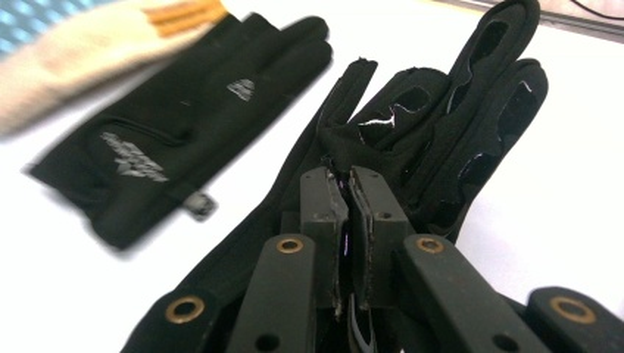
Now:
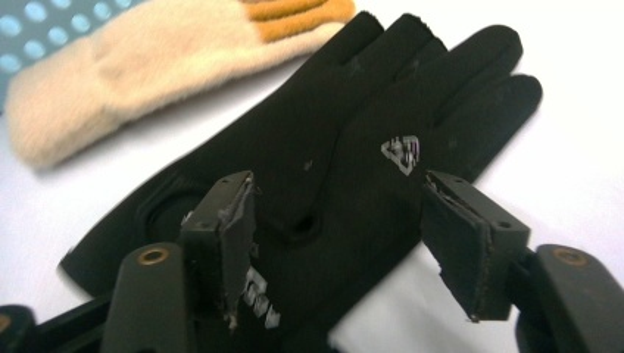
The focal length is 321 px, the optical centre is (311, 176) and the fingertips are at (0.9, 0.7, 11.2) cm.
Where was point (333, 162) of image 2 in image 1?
[200, 98]
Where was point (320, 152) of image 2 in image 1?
[192, 93]
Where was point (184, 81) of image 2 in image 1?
[106, 65]
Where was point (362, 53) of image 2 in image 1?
[223, 37]
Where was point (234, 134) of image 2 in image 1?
[138, 88]
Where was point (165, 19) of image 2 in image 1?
[88, 27]
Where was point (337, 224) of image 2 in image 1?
[203, 132]
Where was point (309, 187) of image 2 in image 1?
[186, 114]
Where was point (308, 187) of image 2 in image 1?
[185, 114]
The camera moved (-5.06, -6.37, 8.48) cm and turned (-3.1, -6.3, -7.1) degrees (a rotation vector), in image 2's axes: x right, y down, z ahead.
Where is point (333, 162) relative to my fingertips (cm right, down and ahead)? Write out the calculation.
Match in image 1: (200, 98)
Lens distortion: small
Without the rotation = (200, 98) rotated by (3.1, 6.3, 7.1) degrees = (248, 71)
Disparity in y = 71 - 162 = -91 px
Pixels from centre = 71 - 176 = -105 px
Depth = (focal length × move down - pixels from centre × move ahead) / disparity = (321 × (-6.37) - (-105) × 8.48) / (-91) = (-2044.77 - (-890.4)) / (-91) = -1154.37 / (-91) = 12.7 cm
Right of the camera = (x - centre x) × depth / focal length = (333 - 311) × 12.7 / 321 = 0.9 cm
Down from the camera = (y - centre y) × depth / focal length = (162 - 176) × 12.7 / 321 = -0.6 cm
From the fingertips = (right, down, depth) - fingertips = (0.9, -0.6, 12.7) - (0.9, 0.7, 11.2) = (0.0, -1.3, 1.5) cm
Is that point where the fingertips would close? no
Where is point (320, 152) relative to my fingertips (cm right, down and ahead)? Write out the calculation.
Match in image 1: (192, 93)
Lens distortion: small
Without the rotation = (192, 93) rotated by (3.1, 6.3, 7.1) degrees = (241, 65)
Disparity in y = 65 - 152 = -87 px
Pixels from centre = 65 - 176 = -111 px
Depth = (focal length × move down - pixels from centre × move ahead) / disparity = (321 × (-6.37) - (-111) × 8.48) / (-87) = (-2044.77 - (-941.28)) / (-87) = -1103.49 / (-87) = 12.7 cm
Right of the camera = (x - centre x) × depth / focal length = (320 - 311) × 12.7 / 321 = 0.4 cm
Down from the camera = (y - centre y) × depth / focal length = (152 - 176) × 12.7 / 321 = -0.9 cm
From the fingertips = (right, down, depth) - fingertips = (0.4, -0.9, 12.7) - (0.9, 0.7, 11.2) = (-0.5, -1.6, 1.5) cm
Is that point where the fingertips would close? no
